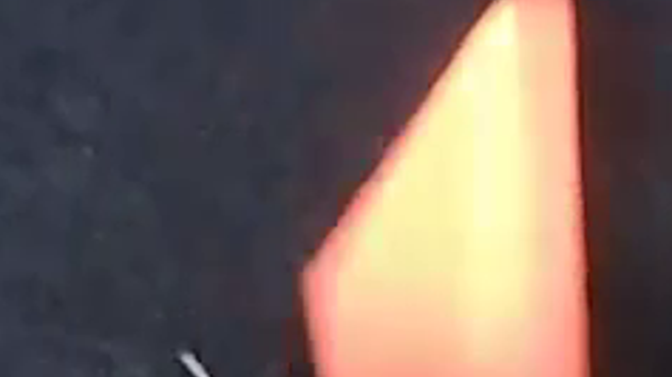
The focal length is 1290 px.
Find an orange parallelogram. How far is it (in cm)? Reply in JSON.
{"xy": [443, 296], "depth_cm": 10.6}
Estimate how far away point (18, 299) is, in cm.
11.0
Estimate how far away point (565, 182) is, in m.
0.103
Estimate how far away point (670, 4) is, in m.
0.104
